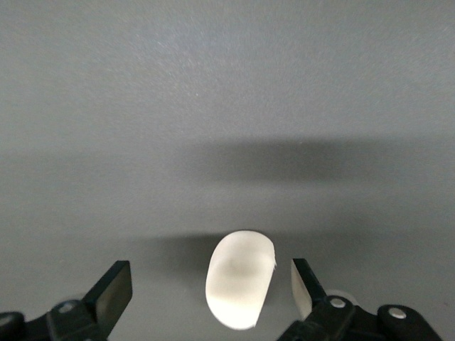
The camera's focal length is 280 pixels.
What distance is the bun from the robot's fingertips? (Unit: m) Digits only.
0.028
